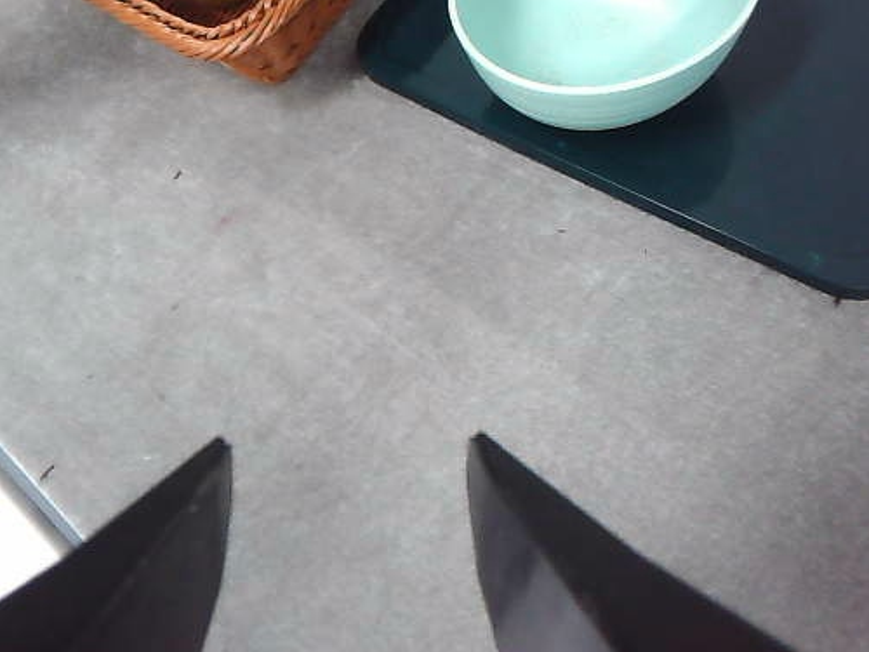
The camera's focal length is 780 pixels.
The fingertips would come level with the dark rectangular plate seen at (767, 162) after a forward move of 8.2 inches.
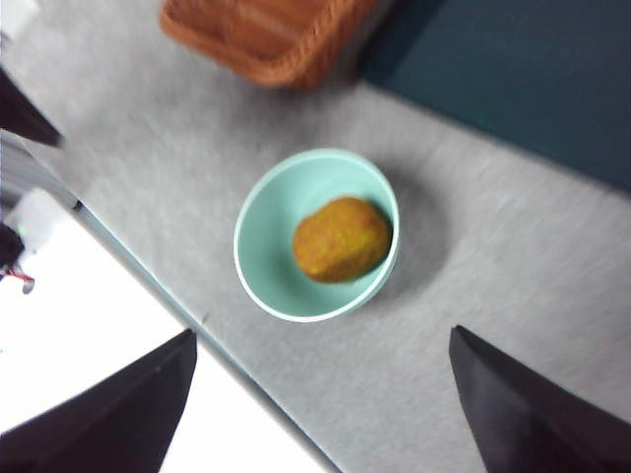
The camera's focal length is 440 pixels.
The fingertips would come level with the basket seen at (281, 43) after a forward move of 13.9 inches.
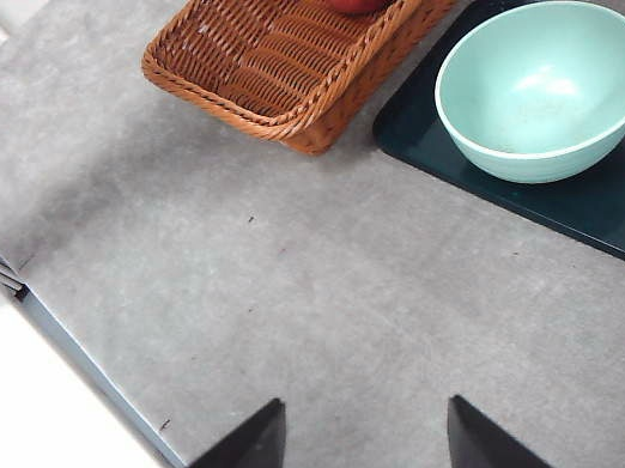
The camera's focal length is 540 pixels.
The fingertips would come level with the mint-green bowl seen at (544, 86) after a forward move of 11.2 inches.
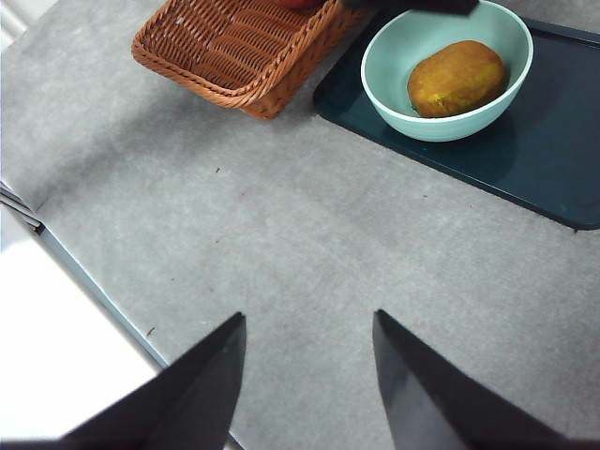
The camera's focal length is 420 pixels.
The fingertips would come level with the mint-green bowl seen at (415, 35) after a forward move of 11.1 inches.
